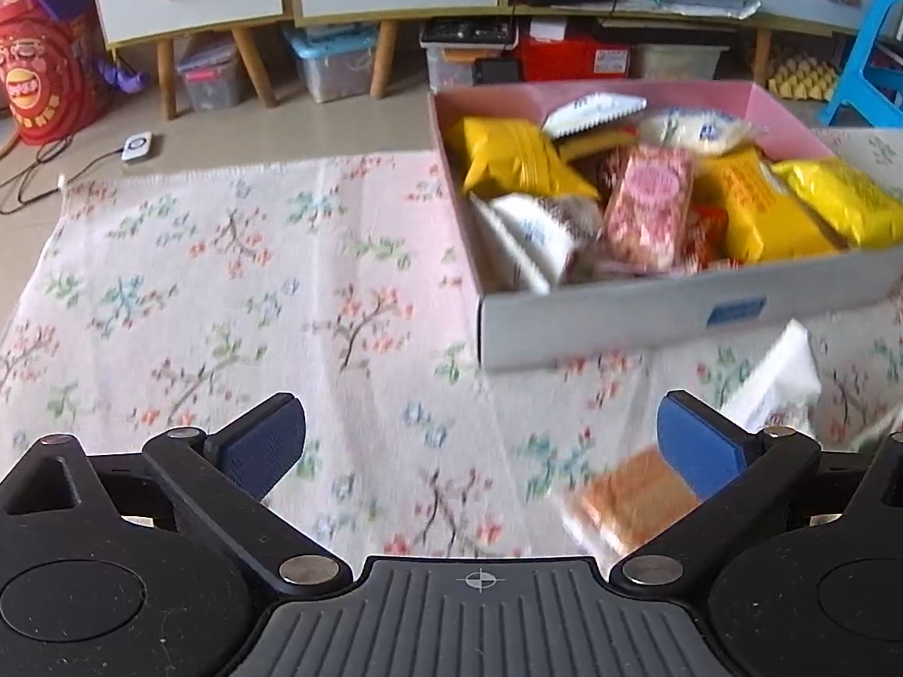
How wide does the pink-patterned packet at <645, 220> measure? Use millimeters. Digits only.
38
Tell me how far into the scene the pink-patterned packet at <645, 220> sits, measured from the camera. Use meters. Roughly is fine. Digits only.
0.27
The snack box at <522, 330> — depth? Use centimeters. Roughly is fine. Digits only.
25
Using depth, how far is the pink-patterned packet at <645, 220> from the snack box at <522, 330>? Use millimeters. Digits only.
78
